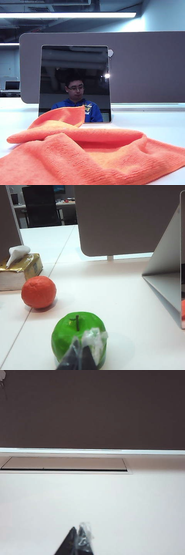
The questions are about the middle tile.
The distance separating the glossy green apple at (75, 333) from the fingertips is 14.8 cm.
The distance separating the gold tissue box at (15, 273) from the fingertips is 42.5 cm.
